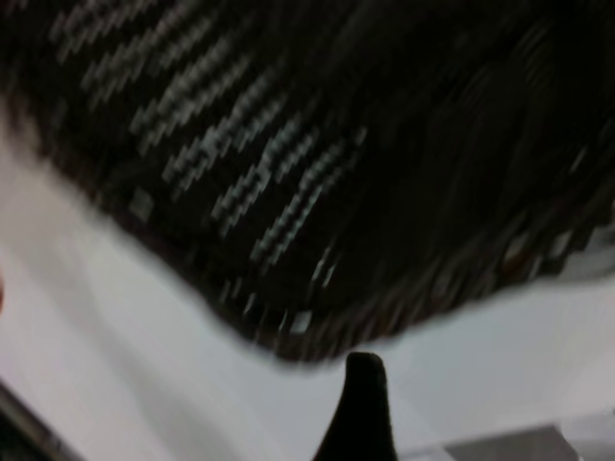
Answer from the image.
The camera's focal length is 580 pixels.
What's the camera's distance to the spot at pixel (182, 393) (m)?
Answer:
0.536 metres
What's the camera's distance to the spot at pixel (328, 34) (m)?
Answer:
0.241 metres
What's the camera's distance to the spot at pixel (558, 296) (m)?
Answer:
0.260 metres
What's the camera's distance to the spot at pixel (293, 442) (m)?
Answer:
0.474 metres
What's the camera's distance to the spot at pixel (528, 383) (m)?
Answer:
0.299 metres
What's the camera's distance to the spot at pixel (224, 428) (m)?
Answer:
0.532 metres
